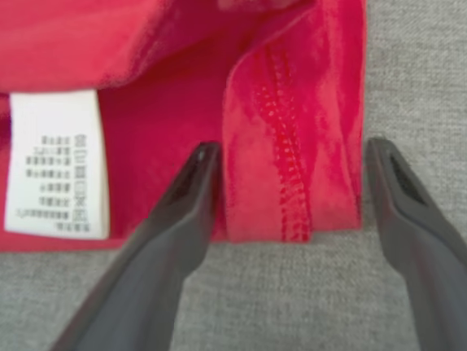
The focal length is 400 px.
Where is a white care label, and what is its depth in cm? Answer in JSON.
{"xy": [56, 163], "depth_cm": 8.9}
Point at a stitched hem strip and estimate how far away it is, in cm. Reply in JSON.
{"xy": [290, 186], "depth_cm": 9.6}
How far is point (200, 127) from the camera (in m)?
0.11
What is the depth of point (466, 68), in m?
0.11
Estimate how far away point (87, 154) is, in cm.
8.6
